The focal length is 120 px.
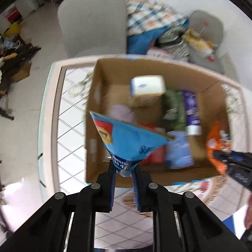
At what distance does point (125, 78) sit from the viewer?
28.7 centimetres

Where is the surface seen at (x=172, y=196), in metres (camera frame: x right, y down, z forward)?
(0.032, 0.047, 0.065)

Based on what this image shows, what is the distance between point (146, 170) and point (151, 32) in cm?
79.3

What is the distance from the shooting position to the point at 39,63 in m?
1.076

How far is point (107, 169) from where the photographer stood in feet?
0.905

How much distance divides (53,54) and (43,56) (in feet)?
0.637

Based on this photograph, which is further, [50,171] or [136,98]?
[50,171]

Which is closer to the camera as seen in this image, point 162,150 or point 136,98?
point 136,98

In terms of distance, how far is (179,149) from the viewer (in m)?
0.256

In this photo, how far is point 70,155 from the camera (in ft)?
0.938

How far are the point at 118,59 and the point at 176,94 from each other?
17.0 centimetres

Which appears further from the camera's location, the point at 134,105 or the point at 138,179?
the point at 134,105

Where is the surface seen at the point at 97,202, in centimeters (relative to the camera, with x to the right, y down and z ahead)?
(-1.7, 4.8, 6.2)

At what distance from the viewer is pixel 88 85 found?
1.046ft

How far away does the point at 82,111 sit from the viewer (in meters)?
0.306

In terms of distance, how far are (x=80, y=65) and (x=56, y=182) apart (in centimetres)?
36.6

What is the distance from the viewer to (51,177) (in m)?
0.271
